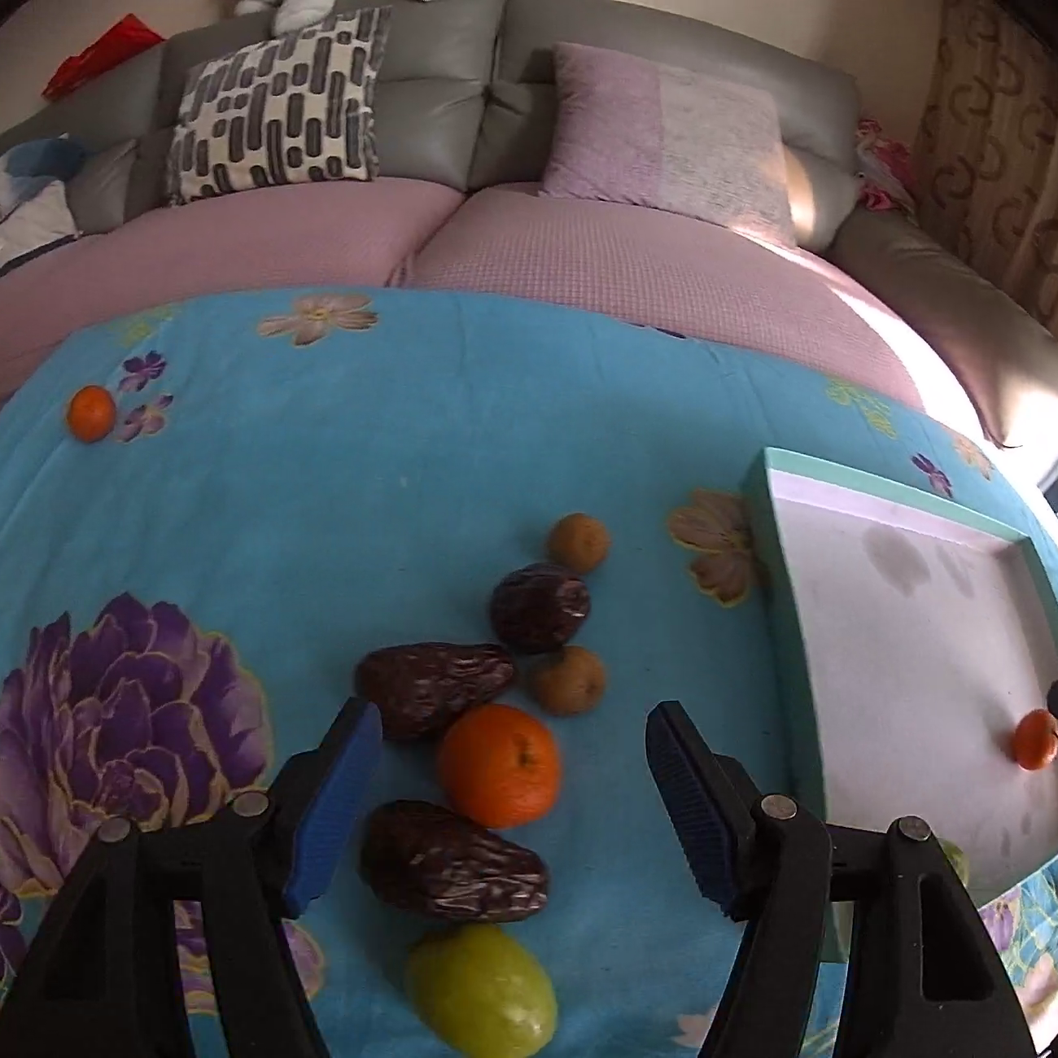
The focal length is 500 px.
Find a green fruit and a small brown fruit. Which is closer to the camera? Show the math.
Green fruit: pixel (481, 990), depth ≈ 9.7 cm
Small brown fruit: pixel (568, 680), depth ≈ 16.3 cm
Compare the depths: 9.7 < 16.3
Closer to the camera: green fruit
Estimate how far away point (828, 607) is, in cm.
20.8
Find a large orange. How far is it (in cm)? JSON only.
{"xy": [499, 766], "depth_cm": 13.5}
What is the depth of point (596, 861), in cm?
14.5
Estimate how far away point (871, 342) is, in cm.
41.4
